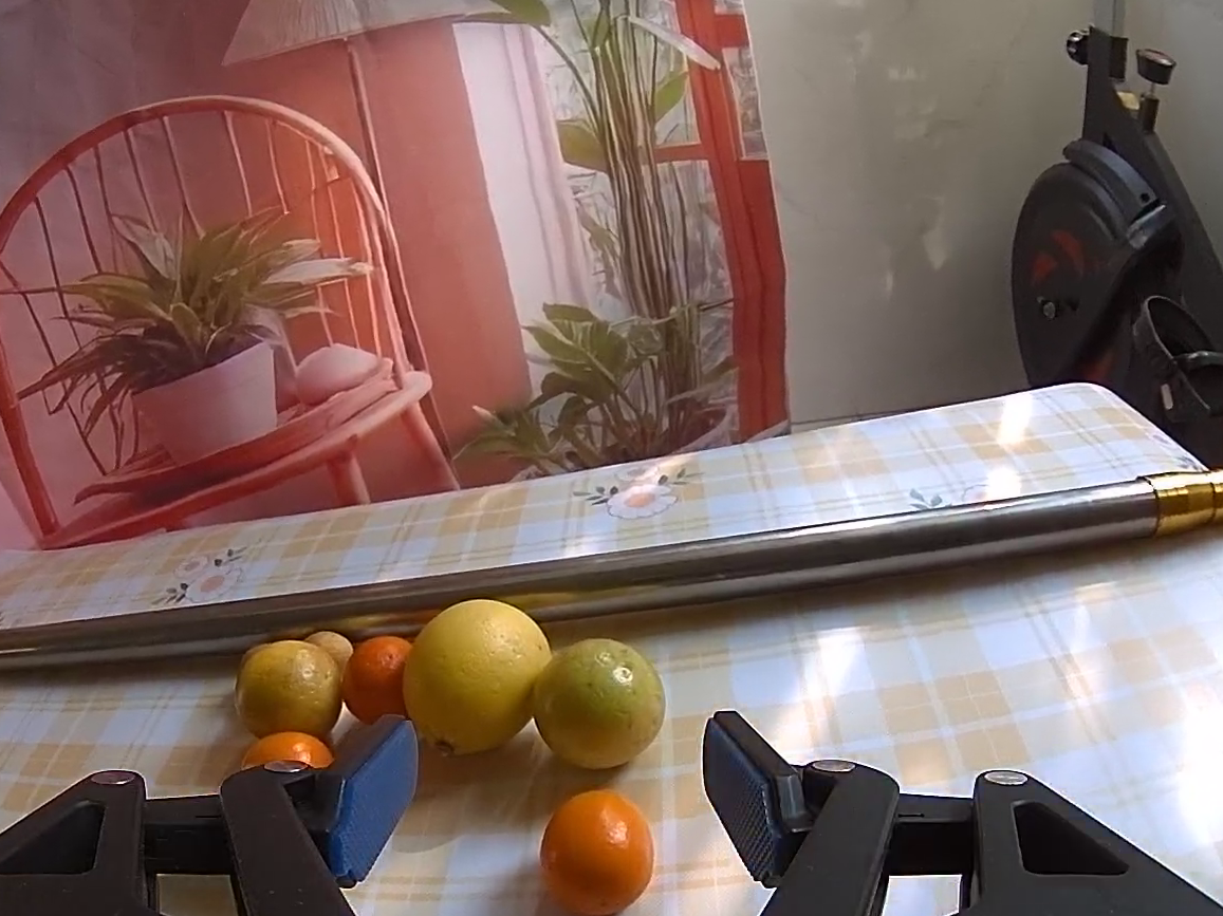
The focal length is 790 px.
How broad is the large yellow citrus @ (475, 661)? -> Roughly 49 millimetres.
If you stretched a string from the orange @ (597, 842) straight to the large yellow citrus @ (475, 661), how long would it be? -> About 85 millimetres, straight-line.
